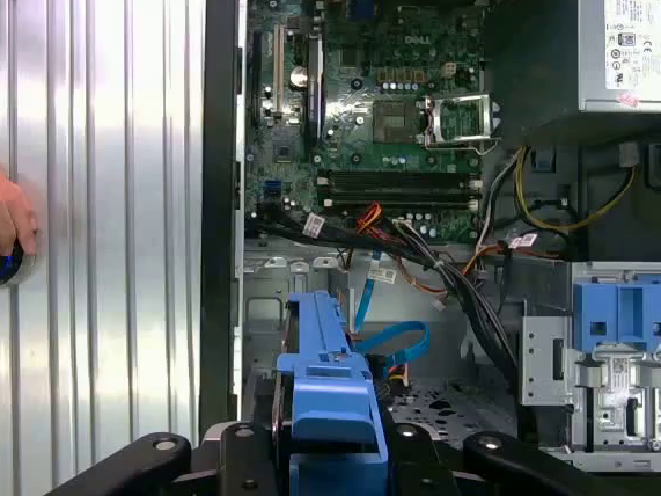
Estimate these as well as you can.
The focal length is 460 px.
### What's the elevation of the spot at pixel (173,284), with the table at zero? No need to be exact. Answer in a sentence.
Its height is 0 cm.

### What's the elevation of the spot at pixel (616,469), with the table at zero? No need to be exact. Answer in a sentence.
Its height is 16 cm.

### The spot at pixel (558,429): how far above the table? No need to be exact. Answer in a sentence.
Its height is 15 cm.

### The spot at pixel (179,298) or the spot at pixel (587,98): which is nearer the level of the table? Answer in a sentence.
It's the spot at pixel (179,298).

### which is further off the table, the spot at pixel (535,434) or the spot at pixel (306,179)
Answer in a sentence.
The spot at pixel (535,434) is higher.

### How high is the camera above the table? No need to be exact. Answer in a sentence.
It's 47 cm up.

